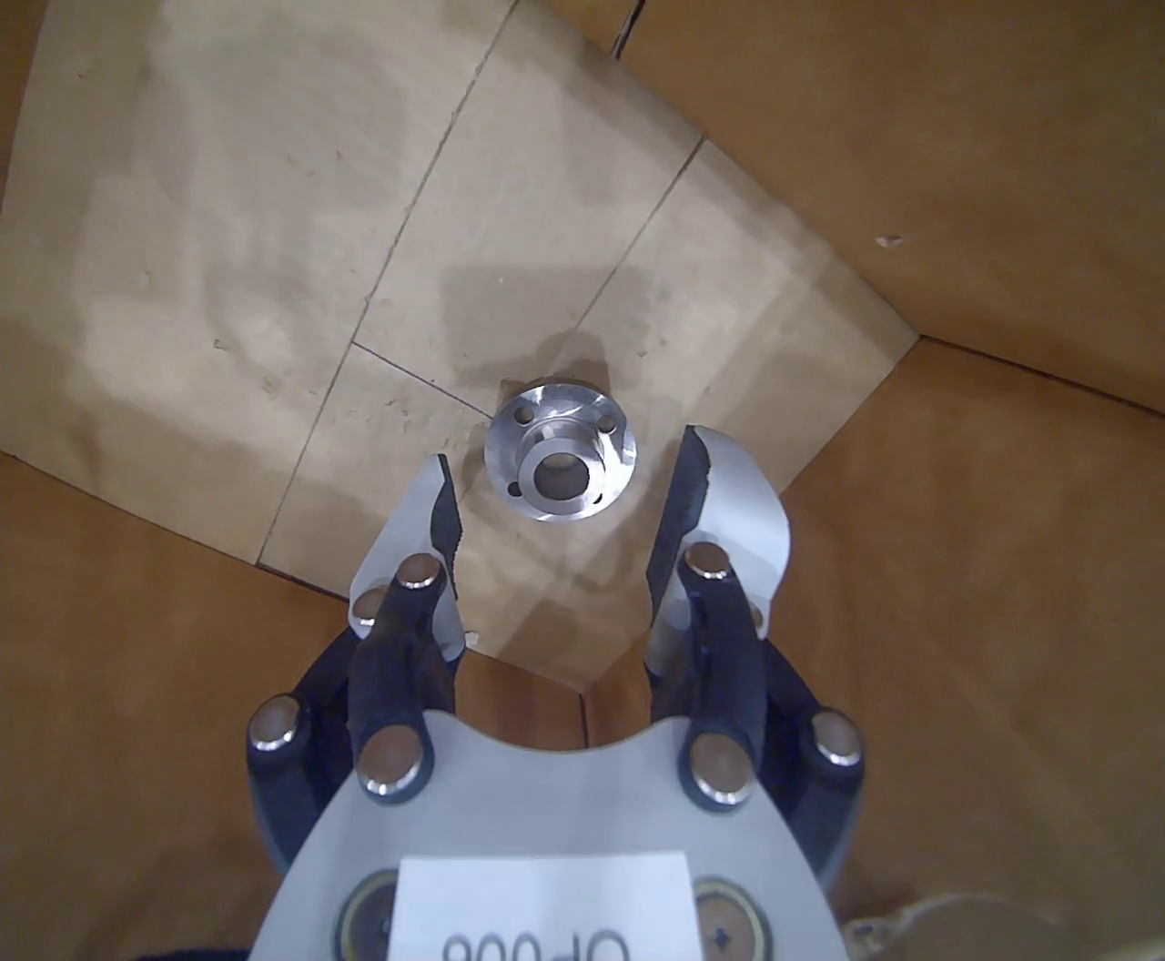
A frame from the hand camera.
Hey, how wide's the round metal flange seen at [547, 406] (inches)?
Probably around 2.1 in.
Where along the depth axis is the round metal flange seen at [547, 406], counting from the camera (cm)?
It's roughly 14.9 cm from the lens.
